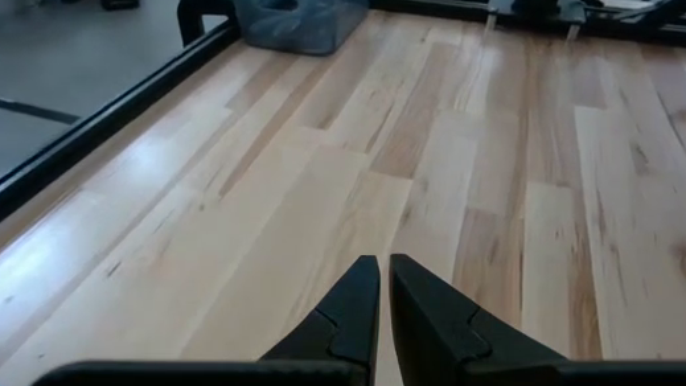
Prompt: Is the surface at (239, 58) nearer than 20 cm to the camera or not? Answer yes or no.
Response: no

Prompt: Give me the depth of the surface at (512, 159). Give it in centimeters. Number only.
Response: 37.1

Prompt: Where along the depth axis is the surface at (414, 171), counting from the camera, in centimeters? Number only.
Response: 35.8

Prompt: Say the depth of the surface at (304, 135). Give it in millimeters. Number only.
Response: 397

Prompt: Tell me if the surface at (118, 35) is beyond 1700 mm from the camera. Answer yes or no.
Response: yes

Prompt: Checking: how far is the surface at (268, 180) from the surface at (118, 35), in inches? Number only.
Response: 120.2

